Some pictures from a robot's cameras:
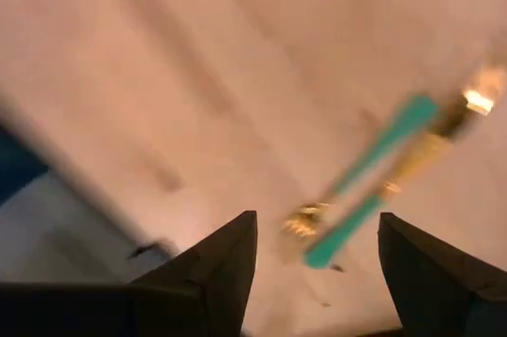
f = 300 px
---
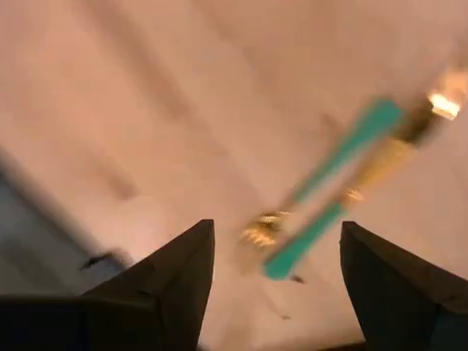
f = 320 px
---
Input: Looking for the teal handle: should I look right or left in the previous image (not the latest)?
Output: right
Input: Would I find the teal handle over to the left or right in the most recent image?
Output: right
